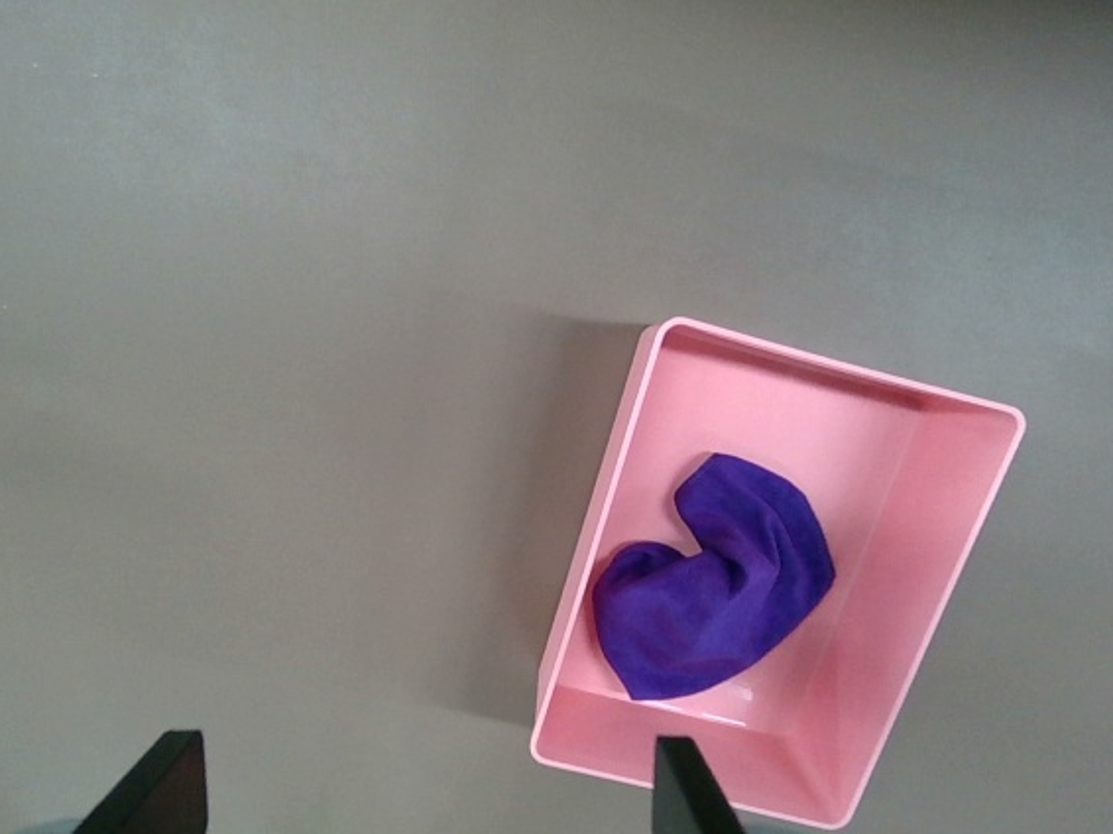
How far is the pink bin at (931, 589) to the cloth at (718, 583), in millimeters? 140 mm
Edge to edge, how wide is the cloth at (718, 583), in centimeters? 11.7 cm
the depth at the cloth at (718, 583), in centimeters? 55.1 cm
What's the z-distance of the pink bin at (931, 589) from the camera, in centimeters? 51.5 cm
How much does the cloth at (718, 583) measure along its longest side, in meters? 0.201 m
